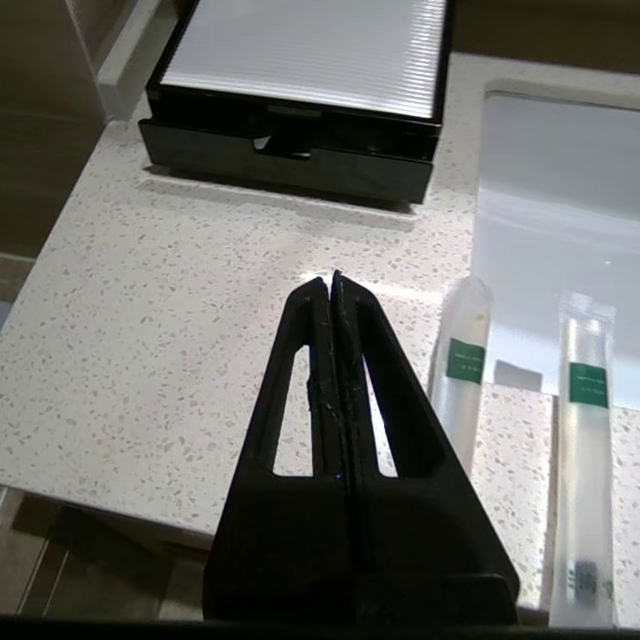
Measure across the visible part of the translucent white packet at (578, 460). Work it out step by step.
True size ~ 3.0 cm
Endpoints: (557, 460), (610, 460)
Apparent size = 610 - 557 = 53 px
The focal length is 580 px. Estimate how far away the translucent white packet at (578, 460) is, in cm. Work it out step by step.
Depth = focal length * true size / apparent size = 580 * 3.0 / 53 = 32.8 cm
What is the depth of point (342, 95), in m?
0.406
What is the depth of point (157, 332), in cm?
39.7
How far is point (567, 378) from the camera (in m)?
0.362
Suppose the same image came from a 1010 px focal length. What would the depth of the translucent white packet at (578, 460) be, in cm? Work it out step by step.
Depth = focal length * true size / apparent size = 1010 * 3.0 / 53 = 57.2 cm
